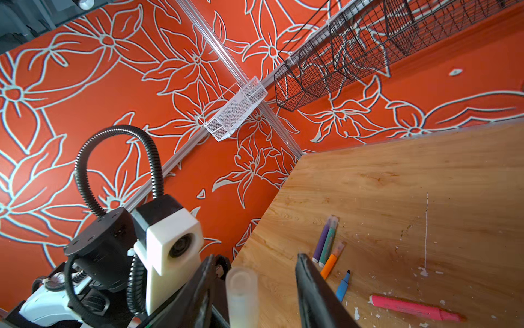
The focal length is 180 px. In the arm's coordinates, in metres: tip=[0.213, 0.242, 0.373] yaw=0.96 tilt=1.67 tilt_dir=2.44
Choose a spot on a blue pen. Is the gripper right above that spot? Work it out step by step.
Blue pen: pixel (342, 287)
Spot straight below the gripper: below the picture
Gap right in the picture ≈ -0.048 m
Gap up in the picture ≈ 0.212 m
Picture right, in the arm's axes = (cos(yaw), sin(yaw)) = (cos(0.96), sin(0.96)) = (0.574, 0.819)
Picture up, in the arm's axes = (-sin(yaw), cos(yaw)) = (-0.819, 0.574)
Move = gap right × picture right + gap up × picture up = -0.048 × (0.574, 0.819) + 0.212 × (-0.819, 0.574) = (-0.201, 0.082) m
New position = tip + move = (0.213, 0.242) + (-0.201, 0.082) = (0.012, 0.324) m
Length of the move = √((-0.201)² + 0.082²) = 0.217 m
Lined up (within 0.02 m)? 0.217 ≥ 0.02, so no
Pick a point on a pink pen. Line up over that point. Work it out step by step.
Pink pen: pixel (426, 311)
Spot straight below the gripper: below the picture
Gap right in the picture ≈ 0.056 m
Gap up in the picture ≈ 0.121 m
Picture right, in the arm's axes = (cos(yaw), sin(yaw)) = (cos(0.96), sin(0.96)) = (0.574, 0.819)
Picture up, in the arm's axes = (-sin(yaw), cos(yaw)) = (-0.819, 0.574)
Move = gap right × picture right + gap up × picture up = 0.056 × (0.574, 0.819) + 0.121 × (-0.819, 0.574) = (-0.067, 0.115) m
New position = tip + move = (0.213, 0.242) + (-0.067, 0.115) = (0.146, 0.357) m
Length of the move = √((-0.067)² + 0.115²) = 0.133 m
Lined up already (within 0.02 m)? 0.133 ≥ 0.02, so no
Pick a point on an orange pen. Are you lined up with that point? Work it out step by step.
Orange pen: pixel (341, 245)
Spot straight below the gripper: below the picture
Gap right in the picture ≈ -0.007 m
Gap up in the picture ≈ 0.292 m
Picture right, in the arm's axes = (cos(yaw), sin(yaw)) = (cos(0.96), sin(0.96)) = (0.574, 0.819)
Picture up, in the arm's axes = (-sin(yaw), cos(yaw)) = (-0.819, 0.574)
Move = gap right × picture right + gap up × picture up = -0.007 × (0.574, 0.819) + 0.292 × (-0.819, 0.574) = (-0.243, 0.162) m
New position = tip + move = (0.213, 0.242) + (-0.243, 0.162) = (-0.030, 0.404) m
Length of the move = √((-0.243)² + 0.162²) = 0.292 m
Lined up (within 0.02 m)? 0.292 ≥ 0.02, so no
